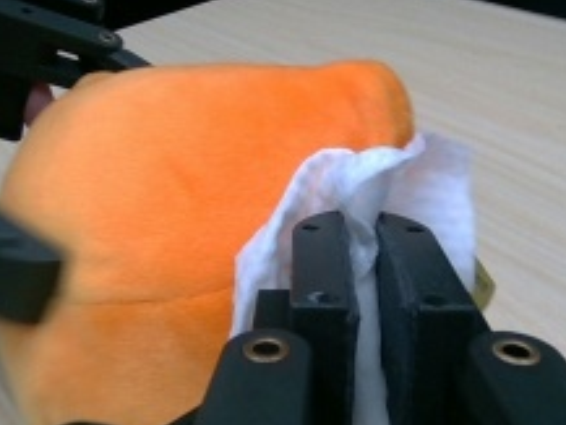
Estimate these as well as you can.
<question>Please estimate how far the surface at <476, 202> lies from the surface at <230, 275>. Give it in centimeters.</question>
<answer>~22.6 cm</answer>
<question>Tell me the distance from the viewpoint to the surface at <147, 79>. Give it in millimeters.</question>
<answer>~137 mm</answer>
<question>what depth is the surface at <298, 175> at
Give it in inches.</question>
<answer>~4.6 in</answer>
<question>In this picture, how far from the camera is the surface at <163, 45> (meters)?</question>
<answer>~0.515 m</answer>
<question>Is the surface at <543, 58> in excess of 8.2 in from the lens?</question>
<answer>yes</answer>
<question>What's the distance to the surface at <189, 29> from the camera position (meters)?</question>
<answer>~0.540 m</answer>
